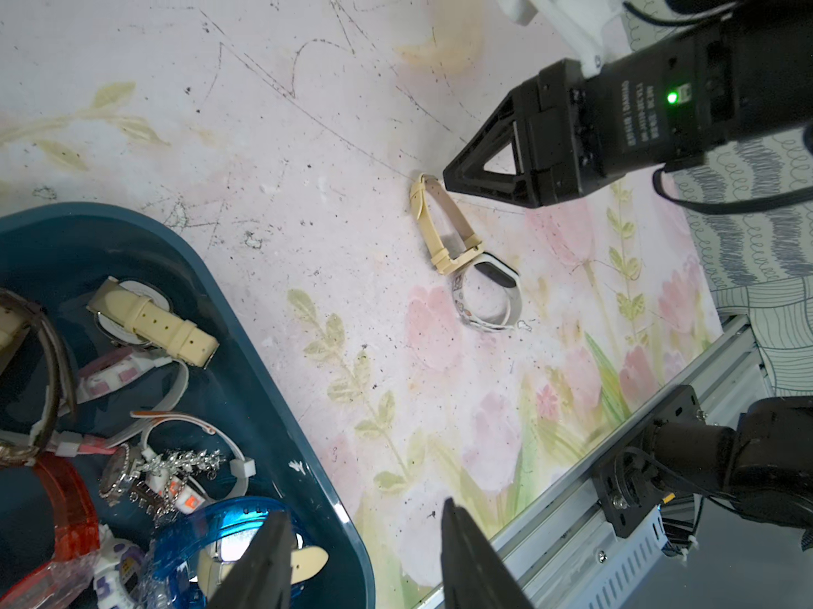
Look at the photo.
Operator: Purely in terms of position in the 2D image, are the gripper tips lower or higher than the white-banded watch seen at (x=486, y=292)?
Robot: Lower
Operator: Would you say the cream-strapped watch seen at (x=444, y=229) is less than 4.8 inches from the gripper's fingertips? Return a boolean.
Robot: False
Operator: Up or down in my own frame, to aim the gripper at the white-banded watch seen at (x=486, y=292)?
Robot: Down
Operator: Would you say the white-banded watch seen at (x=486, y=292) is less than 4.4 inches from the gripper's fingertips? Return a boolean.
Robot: False
